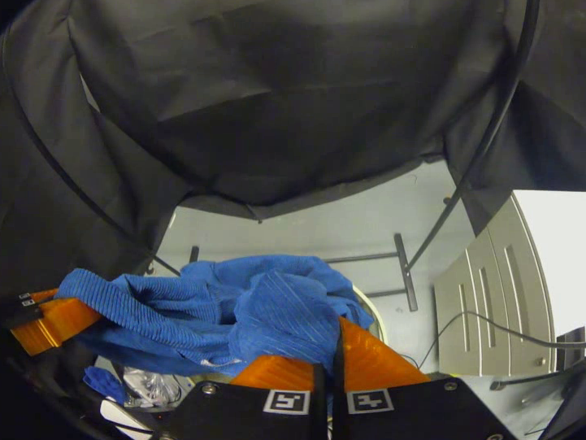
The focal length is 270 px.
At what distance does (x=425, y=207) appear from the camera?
3.302 ft

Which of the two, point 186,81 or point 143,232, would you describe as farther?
point 143,232

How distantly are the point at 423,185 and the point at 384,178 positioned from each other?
0.193m

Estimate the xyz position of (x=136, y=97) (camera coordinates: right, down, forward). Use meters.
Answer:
(-0.527, -0.427, 0.644)

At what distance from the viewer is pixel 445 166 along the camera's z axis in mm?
1100

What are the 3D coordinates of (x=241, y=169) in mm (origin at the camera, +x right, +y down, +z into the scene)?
(-195, -210, 949)

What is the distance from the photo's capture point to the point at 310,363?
0.105 metres

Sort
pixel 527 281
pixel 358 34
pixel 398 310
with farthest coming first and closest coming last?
pixel 398 310, pixel 358 34, pixel 527 281

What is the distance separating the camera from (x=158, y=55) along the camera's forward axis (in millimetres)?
557

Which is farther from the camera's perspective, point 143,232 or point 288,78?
point 143,232

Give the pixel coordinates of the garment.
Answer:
(213, 307)

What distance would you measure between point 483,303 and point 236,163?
901 mm

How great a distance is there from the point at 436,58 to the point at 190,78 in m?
0.823

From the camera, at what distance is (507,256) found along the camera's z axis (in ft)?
1.170

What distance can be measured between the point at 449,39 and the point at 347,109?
0.499 meters

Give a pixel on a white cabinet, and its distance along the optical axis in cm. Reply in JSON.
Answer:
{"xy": [498, 287], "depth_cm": 37.6}

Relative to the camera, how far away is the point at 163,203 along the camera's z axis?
999 mm

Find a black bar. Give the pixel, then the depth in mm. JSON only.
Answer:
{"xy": [403, 266], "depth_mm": 879}

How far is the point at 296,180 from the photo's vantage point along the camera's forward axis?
1.034m

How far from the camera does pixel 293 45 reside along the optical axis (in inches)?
23.10
